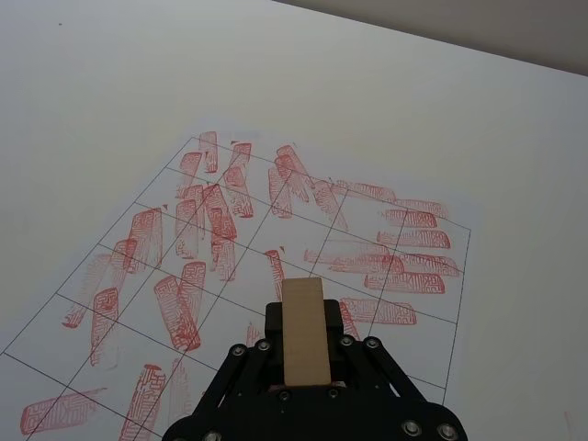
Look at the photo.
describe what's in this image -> A black gripper holds a pale wooden block over a white gridded sheet covered in red stamped marks, on a white surface.
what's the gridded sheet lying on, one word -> Table
How far is the stamp seen at column 305, row 332 located from the surface at column 375, row 99? -> ~0.22 metres
Is the camera more than 0.5 metres away from the surface at column 375, row 99? -> No
Pick the nearer of the stamp seen at column 305, row 332 and the surface at column 136, row 214. -> The stamp seen at column 305, row 332
The surface at column 484, row 352 is less than 0.11 metres from camera, true? -> No
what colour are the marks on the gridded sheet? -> Red
